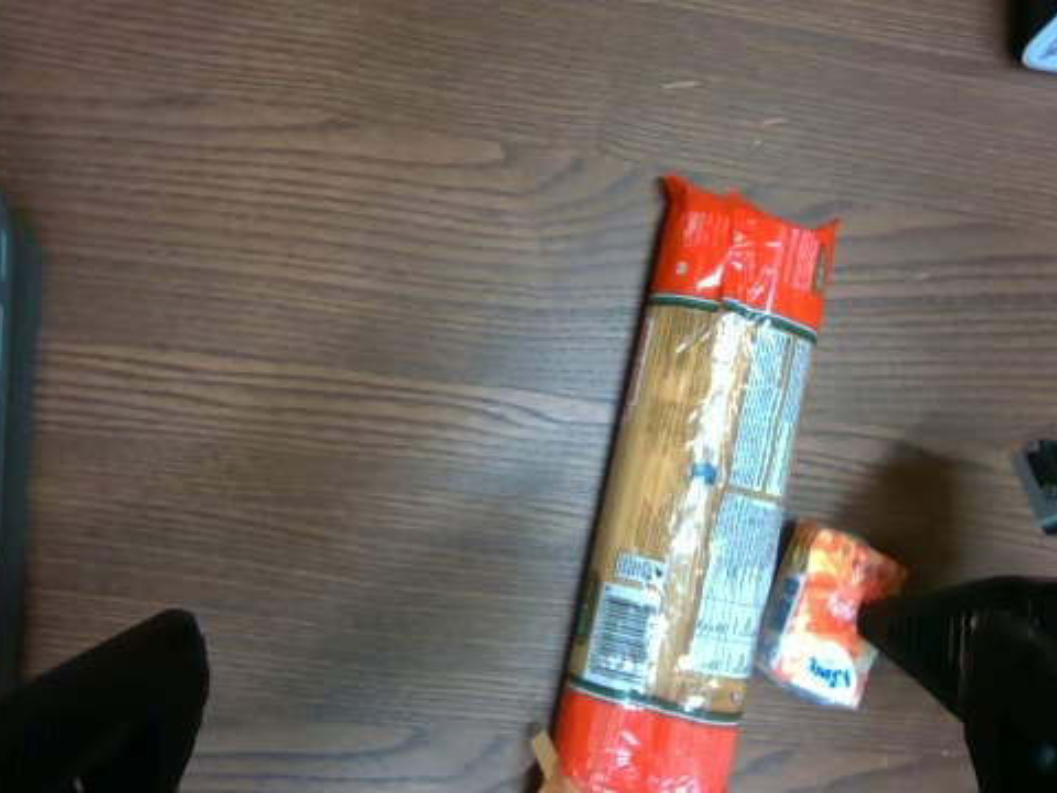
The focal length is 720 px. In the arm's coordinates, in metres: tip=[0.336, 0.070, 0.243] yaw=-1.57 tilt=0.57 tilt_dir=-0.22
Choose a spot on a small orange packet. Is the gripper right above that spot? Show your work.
Small orange packet: pixel (837, 573)
Where the gripper would land: (502, 521)
Gap right in the picture ≈ 0.155 m
Gap up in the picture ≈ -0.023 m
Picture right, in the arm's axes = (cos(yaw), sin(yaw)) = (cos(-1.57), sin(-1.57)) = (0.001, -1.000)
Picture up, in the arm's axes = (-sin(yaw), cos(yaw)) = (1.000, 0.001)
Move = gap right · picture right + gap up · picture up = 0.155 · (0.001, -1.000) + (-0.023) · (1.000, 0.001) = (-0.023, -0.155) m
New position = tip + move = (0.336, 0.070) + (-0.023, -0.155) = (0.313, -0.085) m
Distance to move = √((-0.023)² + (-0.155)²) = 0.157 m
Lined up (within 0.02 m)? 0.157 ≥ 0.02, so no
